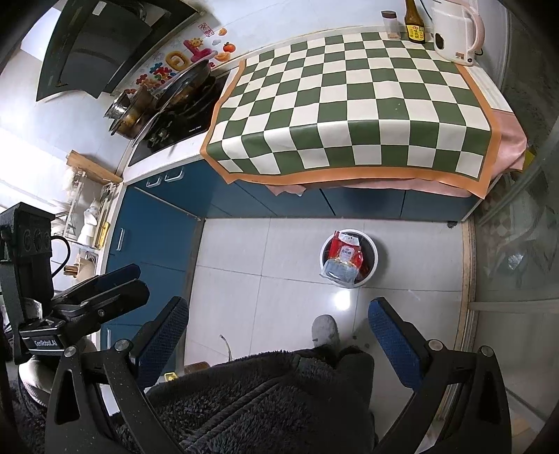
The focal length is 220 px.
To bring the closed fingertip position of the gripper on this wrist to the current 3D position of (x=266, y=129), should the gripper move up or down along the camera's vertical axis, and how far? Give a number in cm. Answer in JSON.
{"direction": "up", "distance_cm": 32.5}

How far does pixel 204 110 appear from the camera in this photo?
0.72m

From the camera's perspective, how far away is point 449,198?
0.62m

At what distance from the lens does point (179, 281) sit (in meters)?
1.40

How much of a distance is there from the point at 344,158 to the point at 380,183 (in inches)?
5.88

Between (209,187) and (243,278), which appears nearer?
(209,187)

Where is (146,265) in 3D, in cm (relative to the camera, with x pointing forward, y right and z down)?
(115.2, -80.9, 16.9)

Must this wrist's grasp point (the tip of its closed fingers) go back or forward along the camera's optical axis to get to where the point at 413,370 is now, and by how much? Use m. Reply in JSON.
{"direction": "back", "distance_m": 0.066}

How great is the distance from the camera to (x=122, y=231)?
0.99 m

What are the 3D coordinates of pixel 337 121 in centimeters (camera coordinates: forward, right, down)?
(43.6, 14.1, -27.2)

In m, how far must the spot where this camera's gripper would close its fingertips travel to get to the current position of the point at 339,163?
0.52

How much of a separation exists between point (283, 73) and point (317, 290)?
3.367 ft

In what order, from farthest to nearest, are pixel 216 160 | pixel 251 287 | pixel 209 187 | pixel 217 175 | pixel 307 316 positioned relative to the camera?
pixel 251 287 → pixel 307 316 → pixel 209 187 → pixel 217 175 → pixel 216 160

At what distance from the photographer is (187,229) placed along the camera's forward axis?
4.793 feet

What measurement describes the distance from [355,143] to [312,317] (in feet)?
2.99

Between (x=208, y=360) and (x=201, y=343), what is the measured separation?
0.14 meters

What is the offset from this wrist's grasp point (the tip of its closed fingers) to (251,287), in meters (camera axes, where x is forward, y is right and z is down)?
(1.176, -0.158, 0.266)

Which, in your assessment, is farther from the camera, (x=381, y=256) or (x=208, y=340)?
(x=208, y=340)

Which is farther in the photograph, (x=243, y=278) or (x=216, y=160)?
(x=243, y=278)

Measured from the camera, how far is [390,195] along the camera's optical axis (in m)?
0.73

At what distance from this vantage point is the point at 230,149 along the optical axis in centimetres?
59.3

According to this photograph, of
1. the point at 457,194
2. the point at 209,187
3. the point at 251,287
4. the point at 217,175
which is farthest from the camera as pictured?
the point at 251,287

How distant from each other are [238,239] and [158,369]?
54.41 inches

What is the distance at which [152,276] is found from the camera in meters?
1.19

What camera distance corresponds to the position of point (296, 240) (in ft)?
4.13

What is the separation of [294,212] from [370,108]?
0.77 metres

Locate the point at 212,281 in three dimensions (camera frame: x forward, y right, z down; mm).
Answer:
(1450, -456, 302)
